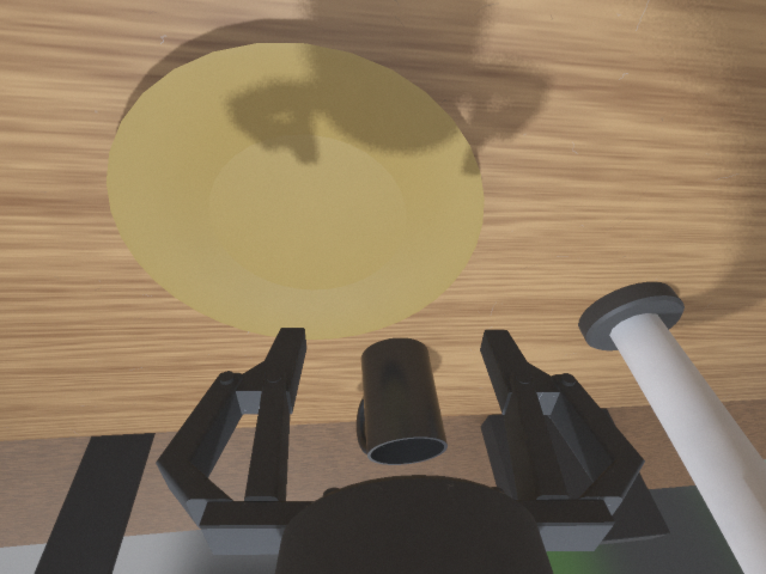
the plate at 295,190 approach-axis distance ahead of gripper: 4.5 inches
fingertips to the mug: 7.7 inches
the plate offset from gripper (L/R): left by 2.2 inches
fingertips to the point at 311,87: 5.0 inches
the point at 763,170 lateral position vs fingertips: right by 10.4 inches
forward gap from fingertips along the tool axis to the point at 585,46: 4.3 inches
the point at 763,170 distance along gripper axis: 5.6 inches
